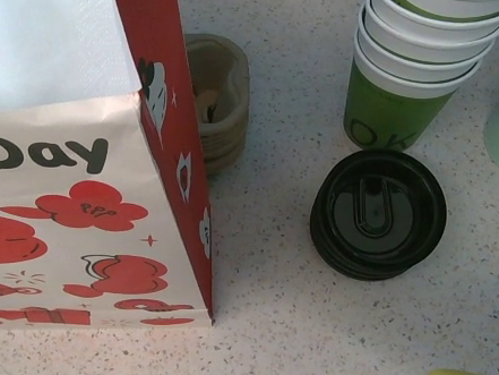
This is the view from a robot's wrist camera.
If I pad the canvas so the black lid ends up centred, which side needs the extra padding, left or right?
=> right
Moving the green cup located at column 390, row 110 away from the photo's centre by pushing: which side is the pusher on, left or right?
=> left
